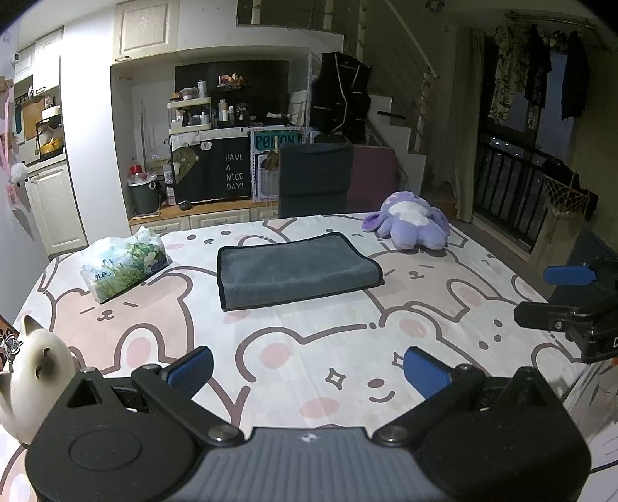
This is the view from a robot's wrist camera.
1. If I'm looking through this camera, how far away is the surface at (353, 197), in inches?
84.6 inches
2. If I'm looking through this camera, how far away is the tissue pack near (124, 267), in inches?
18.5 inches
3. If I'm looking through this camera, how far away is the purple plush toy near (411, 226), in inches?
25.6 inches
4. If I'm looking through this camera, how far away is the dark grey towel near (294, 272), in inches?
21.7 inches
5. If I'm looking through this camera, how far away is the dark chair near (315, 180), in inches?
54.1 inches
